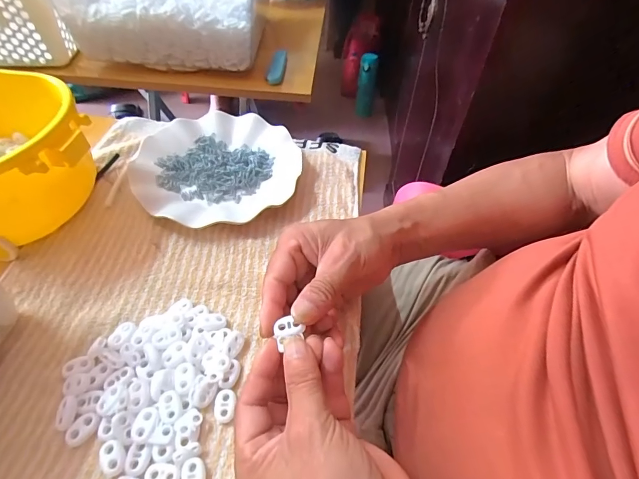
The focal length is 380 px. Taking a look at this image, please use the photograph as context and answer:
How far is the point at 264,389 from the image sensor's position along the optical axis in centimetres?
24.9

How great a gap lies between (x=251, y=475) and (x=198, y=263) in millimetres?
198

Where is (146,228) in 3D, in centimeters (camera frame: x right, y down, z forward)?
(-17.5, -1.2, 38.6)

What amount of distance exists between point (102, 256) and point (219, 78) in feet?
1.107

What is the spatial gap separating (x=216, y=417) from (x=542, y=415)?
0.209 m

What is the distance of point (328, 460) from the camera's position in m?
0.199

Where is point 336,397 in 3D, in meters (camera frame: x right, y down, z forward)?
(0.012, 0.106, 0.258)

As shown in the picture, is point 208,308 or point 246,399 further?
point 208,308

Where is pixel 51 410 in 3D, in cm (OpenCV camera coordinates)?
(-19.5, 12.5, 28.3)

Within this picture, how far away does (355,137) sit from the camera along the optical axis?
4.751ft

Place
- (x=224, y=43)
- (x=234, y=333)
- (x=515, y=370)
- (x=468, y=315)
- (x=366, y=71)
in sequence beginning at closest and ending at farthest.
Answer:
(x=515, y=370) < (x=468, y=315) < (x=234, y=333) < (x=224, y=43) < (x=366, y=71)

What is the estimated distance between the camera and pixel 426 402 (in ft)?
0.878

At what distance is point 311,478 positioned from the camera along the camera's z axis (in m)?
0.196

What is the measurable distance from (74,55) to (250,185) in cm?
41.1

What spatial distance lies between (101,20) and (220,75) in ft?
0.561

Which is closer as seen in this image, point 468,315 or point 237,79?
point 468,315

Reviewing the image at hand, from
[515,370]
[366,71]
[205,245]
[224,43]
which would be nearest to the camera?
[515,370]

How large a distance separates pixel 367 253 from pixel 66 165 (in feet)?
0.884

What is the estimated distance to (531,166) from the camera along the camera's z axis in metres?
0.377

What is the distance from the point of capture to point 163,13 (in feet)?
1.664

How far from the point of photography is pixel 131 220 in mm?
391

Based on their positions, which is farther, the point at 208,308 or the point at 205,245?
the point at 205,245

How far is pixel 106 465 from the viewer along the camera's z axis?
256mm
